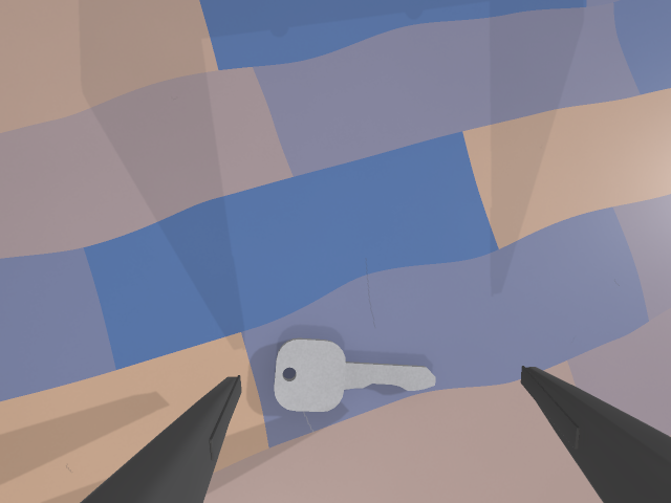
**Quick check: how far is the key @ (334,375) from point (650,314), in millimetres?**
111 mm.

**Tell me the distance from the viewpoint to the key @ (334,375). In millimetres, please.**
126 mm.

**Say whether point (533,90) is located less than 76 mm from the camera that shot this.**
No.

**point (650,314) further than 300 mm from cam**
No.

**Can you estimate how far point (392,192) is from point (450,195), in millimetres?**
19 mm.

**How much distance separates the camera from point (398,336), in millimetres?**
133 mm.

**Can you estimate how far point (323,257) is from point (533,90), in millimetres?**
94 mm.

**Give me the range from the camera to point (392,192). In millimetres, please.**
137 mm.

